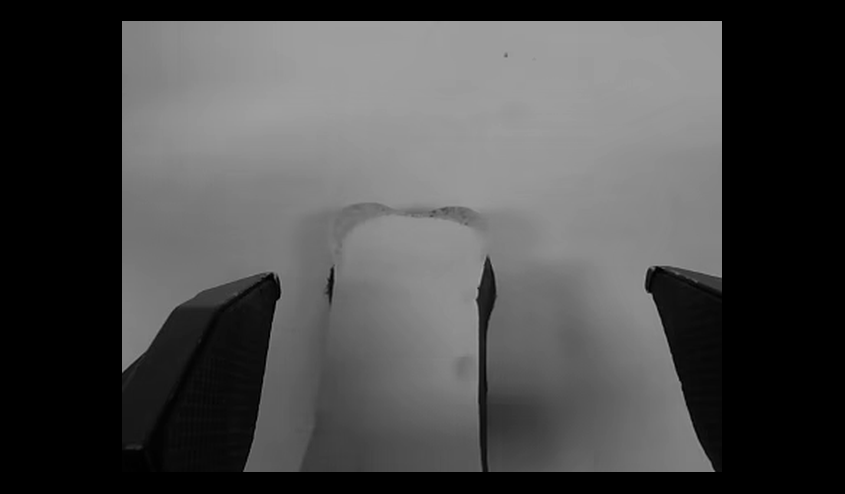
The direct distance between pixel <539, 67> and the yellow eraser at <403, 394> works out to 0.101 metres.
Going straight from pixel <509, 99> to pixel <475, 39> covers 0.023 metres.
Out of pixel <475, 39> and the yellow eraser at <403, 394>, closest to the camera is the yellow eraser at <403, 394>.
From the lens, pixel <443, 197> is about 0.144 metres away.
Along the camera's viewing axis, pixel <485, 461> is 0.112 metres out.
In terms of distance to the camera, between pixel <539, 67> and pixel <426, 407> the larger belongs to pixel <539, 67>.
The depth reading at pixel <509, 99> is 0.156 metres.
